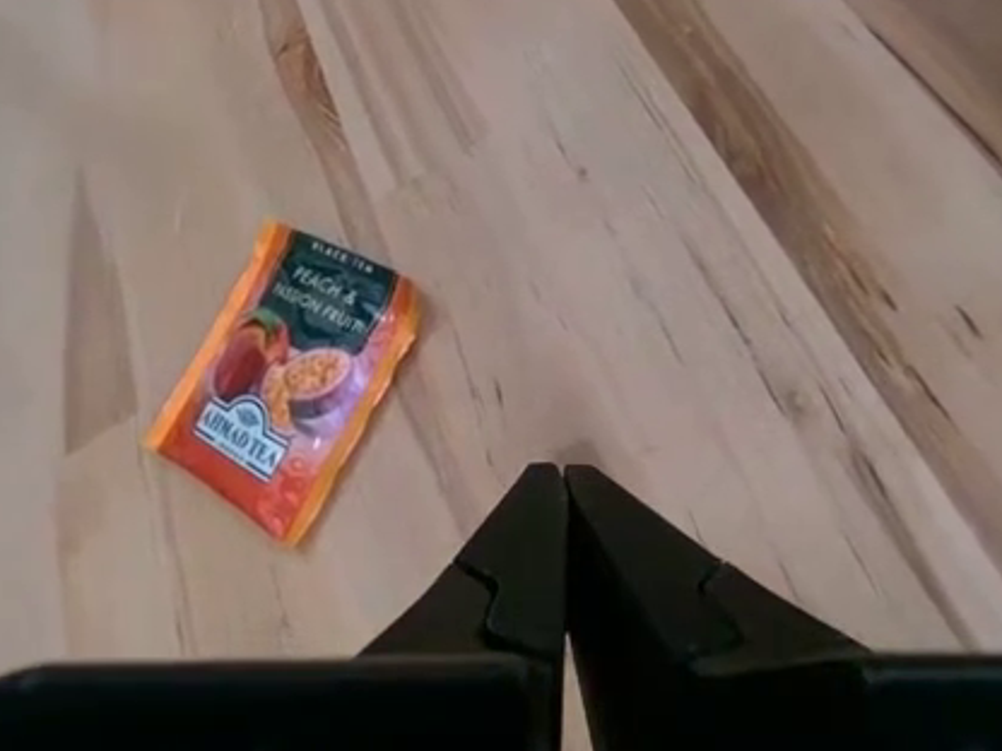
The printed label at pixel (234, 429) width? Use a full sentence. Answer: From the image, the width of the printed label at pixel (234, 429) is estimated at 0.017m.
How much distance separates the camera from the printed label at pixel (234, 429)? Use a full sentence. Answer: The printed label at pixel (234, 429) sits 0.215m from the camera.
